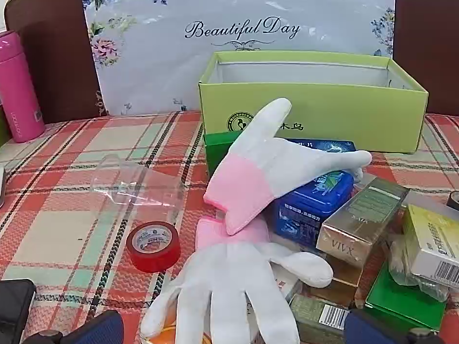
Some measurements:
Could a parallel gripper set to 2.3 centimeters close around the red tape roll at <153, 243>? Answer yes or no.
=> No.
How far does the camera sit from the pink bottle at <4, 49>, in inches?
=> The pink bottle at <4, 49> sits about 17.1 inches away.
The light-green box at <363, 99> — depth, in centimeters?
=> Roughly 38.4 centimeters.
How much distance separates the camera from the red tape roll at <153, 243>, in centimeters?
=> The depth is 30.5 centimeters.
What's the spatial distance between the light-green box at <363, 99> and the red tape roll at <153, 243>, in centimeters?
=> It comes to 28.5 centimeters.
